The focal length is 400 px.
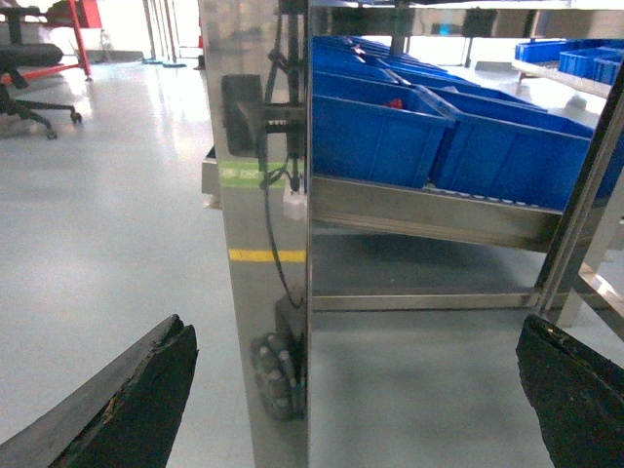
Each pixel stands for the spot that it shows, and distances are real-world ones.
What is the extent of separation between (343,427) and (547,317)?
22.00 inches

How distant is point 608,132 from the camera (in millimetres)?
709

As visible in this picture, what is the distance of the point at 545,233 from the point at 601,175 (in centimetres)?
19.3

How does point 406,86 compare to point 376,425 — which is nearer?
point 376,425

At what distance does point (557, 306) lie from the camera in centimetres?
87.5

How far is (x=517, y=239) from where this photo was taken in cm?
89.7

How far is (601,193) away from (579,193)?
0.126 ft

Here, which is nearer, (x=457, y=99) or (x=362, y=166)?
(x=362, y=166)

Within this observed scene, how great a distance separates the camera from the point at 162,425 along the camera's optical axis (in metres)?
0.084

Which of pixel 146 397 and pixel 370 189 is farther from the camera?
pixel 370 189

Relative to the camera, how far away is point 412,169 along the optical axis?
2.789ft

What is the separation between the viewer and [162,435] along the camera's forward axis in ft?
0.277

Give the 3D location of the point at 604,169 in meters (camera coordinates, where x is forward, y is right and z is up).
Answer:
(0.724, 0.534, 0.138)

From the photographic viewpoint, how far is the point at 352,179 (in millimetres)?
827

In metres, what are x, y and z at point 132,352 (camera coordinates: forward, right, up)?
(0.081, -0.039, -0.023)

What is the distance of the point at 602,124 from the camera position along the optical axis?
0.727 meters
